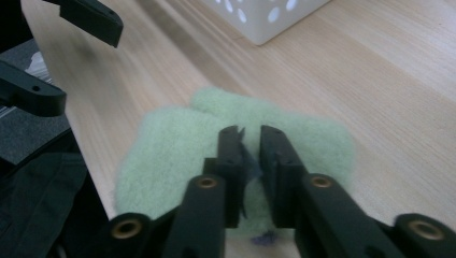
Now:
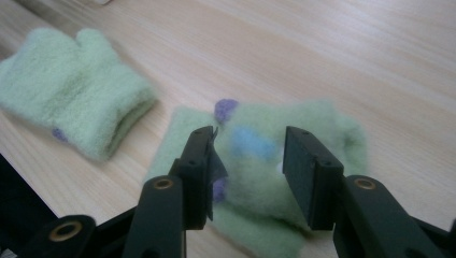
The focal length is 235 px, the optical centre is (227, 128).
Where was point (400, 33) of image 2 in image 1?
out of view
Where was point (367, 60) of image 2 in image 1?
out of view
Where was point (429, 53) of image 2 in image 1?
out of view
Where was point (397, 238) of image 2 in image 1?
on the gripper
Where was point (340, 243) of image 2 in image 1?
on the gripper
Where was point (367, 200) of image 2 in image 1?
on the gripper
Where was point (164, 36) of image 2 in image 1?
[345, 117]
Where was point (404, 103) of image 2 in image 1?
out of view
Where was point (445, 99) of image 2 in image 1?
out of view
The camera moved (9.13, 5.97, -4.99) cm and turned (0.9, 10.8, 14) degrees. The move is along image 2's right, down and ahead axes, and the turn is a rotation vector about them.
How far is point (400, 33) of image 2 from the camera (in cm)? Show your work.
Match in image 1: out of view, so can't triangulate
Depth: about 17.0 cm
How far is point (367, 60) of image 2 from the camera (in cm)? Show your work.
Match in image 1: out of view, so can't triangulate
Depth: about 16.3 cm
